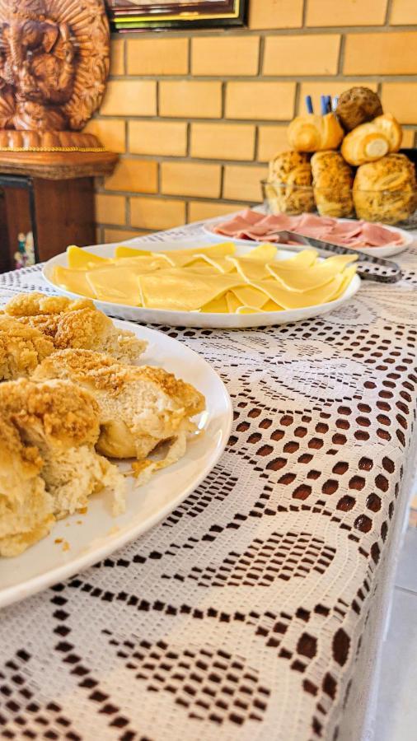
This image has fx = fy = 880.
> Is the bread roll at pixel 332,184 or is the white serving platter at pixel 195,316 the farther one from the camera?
bread roll
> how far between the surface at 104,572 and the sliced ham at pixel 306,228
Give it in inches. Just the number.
28.7
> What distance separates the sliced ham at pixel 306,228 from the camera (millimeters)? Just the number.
1175
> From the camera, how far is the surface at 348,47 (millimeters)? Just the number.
1592
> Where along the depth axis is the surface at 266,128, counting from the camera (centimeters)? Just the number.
174.3
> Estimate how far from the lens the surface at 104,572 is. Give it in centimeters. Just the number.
54.9
